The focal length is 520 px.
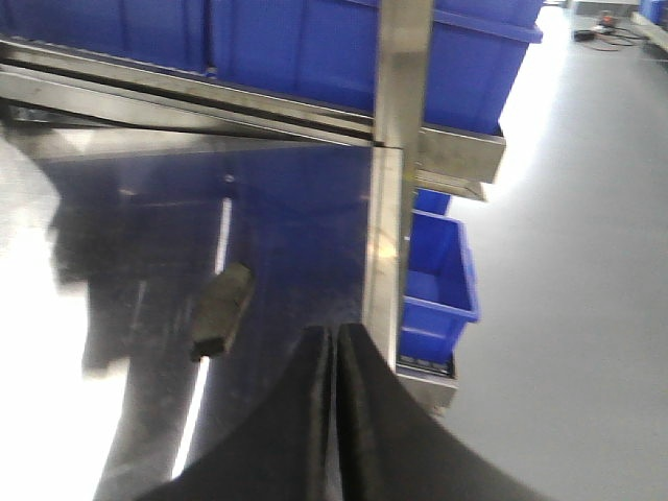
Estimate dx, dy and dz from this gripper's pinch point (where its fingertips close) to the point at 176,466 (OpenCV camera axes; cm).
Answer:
(-10.0, 11.8, 21.3)

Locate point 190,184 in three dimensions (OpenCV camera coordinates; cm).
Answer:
(-17.4, -6.1, 63.1)

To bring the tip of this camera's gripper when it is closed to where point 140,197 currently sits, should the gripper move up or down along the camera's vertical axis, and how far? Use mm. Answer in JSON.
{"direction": "up", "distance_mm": 72}

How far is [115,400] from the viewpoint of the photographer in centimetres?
37.1

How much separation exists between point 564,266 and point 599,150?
1127 millimetres

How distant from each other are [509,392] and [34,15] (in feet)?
4.409

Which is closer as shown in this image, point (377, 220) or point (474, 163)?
point (377, 220)

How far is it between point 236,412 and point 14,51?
69.3cm

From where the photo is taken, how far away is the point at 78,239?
1.727 ft

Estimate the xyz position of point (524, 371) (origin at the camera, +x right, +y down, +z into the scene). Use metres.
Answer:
(0.534, 0.383, 1.454)

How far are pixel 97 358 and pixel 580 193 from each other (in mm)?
2306

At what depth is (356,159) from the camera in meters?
0.698

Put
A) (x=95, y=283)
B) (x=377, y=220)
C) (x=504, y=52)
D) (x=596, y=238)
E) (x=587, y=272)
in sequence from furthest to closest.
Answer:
1. (x=596, y=238)
2. (x=587, y=272)
3. (x=504, y=52)
4. (x=377, y=220)
5. (x=95, y=283)

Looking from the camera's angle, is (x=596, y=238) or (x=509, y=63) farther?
(x=596, y=238)

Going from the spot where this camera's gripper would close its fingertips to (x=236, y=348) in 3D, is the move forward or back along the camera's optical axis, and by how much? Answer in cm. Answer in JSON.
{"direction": "forward", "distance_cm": 29.5}

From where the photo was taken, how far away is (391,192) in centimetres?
62.6

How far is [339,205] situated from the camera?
600 millimetres

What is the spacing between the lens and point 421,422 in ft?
0.256

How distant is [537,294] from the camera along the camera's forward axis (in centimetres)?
172.7

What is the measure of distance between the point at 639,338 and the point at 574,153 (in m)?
1.324

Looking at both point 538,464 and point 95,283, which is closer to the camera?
point 95,283

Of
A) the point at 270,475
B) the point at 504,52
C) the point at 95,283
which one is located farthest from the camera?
the point at 504,52

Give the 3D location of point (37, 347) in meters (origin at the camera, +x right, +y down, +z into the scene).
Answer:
(-0.233, 0.089, 0.409)

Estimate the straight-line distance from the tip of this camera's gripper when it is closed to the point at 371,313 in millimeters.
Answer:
336

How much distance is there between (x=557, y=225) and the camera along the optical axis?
2081mm

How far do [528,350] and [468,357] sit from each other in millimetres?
186

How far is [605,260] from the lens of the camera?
1895mm
